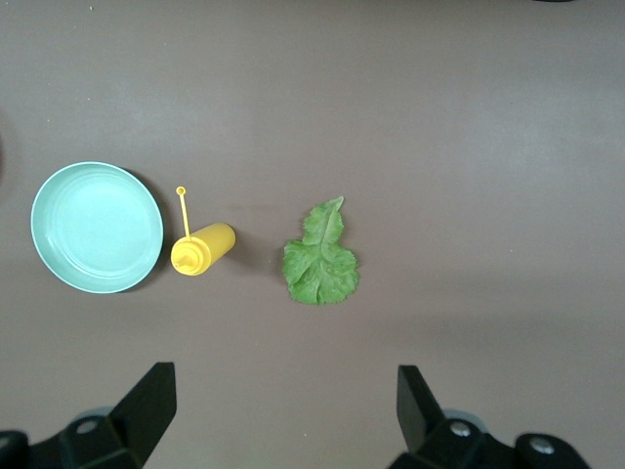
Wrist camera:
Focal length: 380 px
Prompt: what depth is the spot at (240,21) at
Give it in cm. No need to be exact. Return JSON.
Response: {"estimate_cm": 54}

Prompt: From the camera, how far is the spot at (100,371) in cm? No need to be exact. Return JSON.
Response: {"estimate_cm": 62}

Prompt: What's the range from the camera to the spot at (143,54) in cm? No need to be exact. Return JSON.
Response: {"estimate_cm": 54}

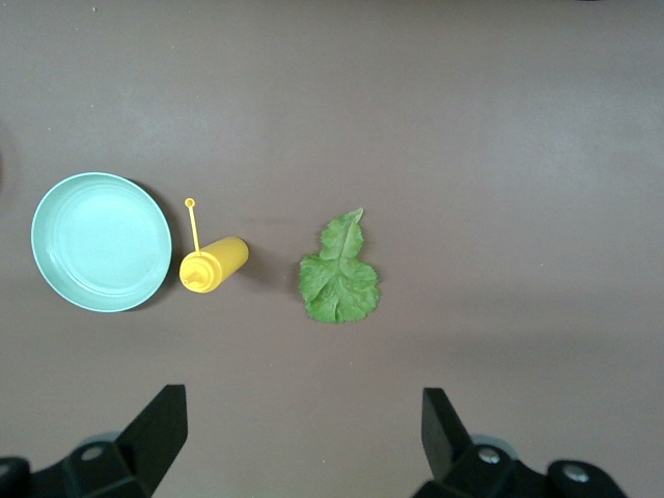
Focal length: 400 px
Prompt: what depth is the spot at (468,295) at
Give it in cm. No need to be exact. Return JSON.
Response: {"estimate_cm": 59}

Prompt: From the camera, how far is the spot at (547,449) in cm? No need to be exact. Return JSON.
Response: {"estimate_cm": 63}

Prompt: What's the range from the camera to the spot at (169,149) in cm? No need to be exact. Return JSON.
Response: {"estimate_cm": 56}

